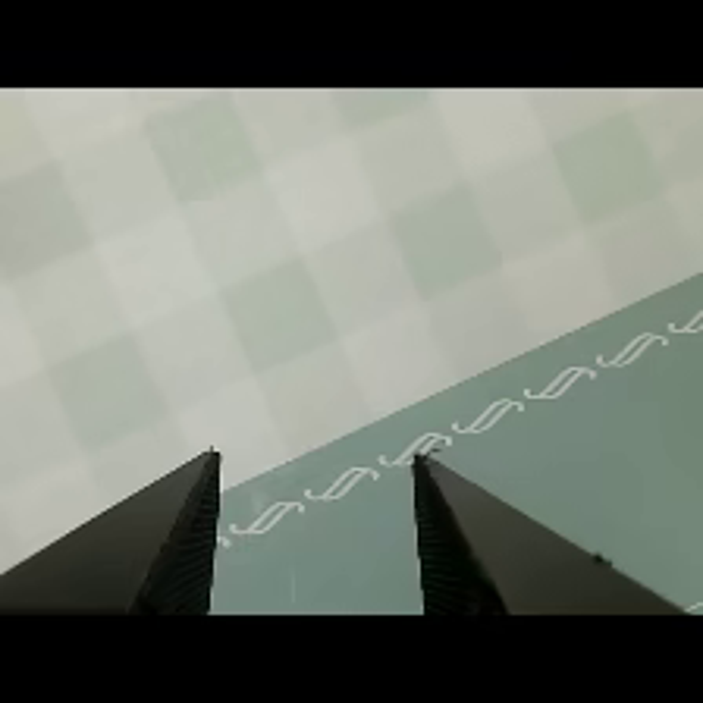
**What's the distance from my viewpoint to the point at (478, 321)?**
Approximately 331 mm

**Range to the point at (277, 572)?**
Approximately 325 mm

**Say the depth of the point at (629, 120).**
Approximately 336 mm

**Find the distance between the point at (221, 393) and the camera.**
Approximately 323 mm

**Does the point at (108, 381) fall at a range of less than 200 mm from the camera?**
No

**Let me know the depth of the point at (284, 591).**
Approximately 325 mm

